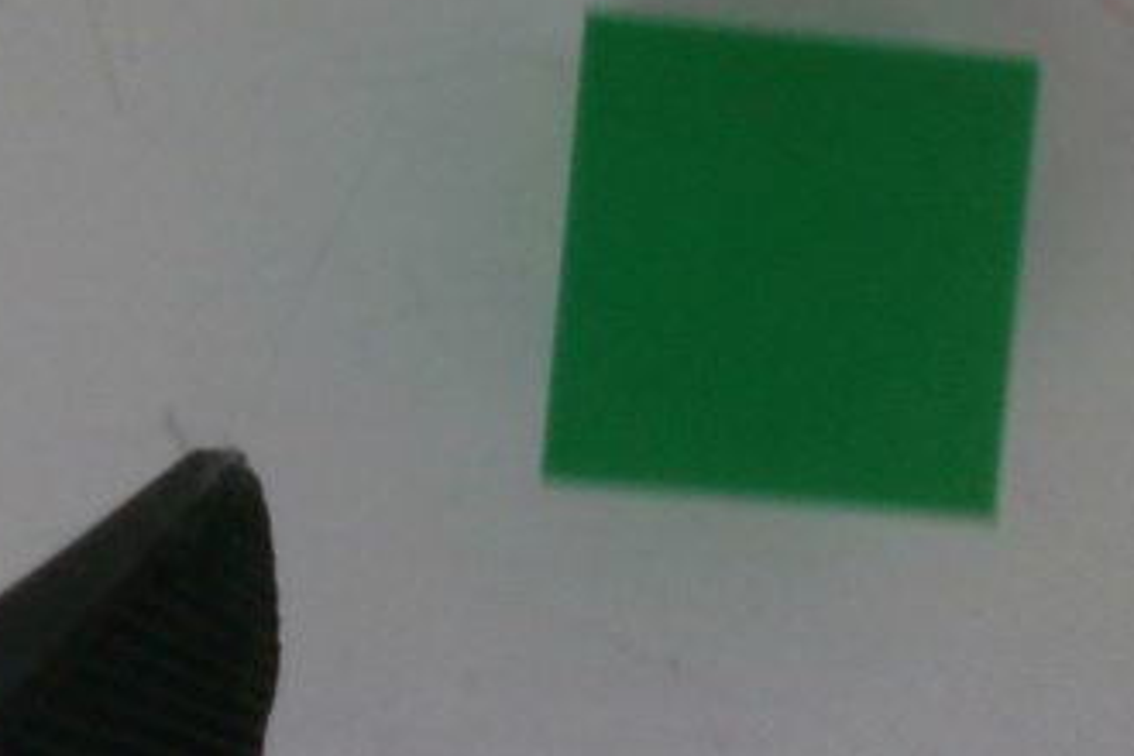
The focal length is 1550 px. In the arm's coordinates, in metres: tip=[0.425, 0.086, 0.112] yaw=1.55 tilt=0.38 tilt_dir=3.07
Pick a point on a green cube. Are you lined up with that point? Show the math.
Green cube: at (792, 262)
Going straight down, the gripper lands at: (716, 451)
Error right in the picture ~ 0.008 m
Error up in the picture ~ 0.020 m
Picture right, in the arm's axes = (cos(yaw), sin(yaw)) = (cos(1.55), sin(1.55)) = (0.021, 1.000)
Picture up, in the arm's axes = (-sin(yaw), cos(yaw)) = (-1.000, 0.021)
Move = error right * picture right + error up * picture up = 0.008 * (0.021, 1.000) + 0.020 * (-1.000, 0.021) = (-0.020, 0.008) m
Goal = tip + move = (0.425, 0.086) + (-0.020, 0.008) = (0.405, 0.094) m
Distance to move = sqrt((-0.020)**2 + 0.008**2) = 0.022 m
Lined up (within 0.02 m)? 0.022 >= 0.02, so no
